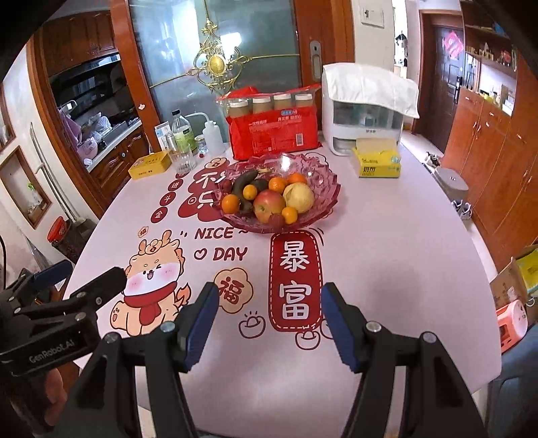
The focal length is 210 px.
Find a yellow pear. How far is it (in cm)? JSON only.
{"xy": [299, 196], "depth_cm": 39.9}
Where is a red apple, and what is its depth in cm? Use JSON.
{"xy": [268, 205], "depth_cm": 40.6}
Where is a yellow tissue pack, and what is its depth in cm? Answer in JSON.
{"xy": [378, 162], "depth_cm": 47.9}
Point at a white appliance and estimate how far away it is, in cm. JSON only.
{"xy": [364, 111], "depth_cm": 47.2}
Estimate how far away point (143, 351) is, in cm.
6.1
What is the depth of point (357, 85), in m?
0.404
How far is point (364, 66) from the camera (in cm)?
39.2
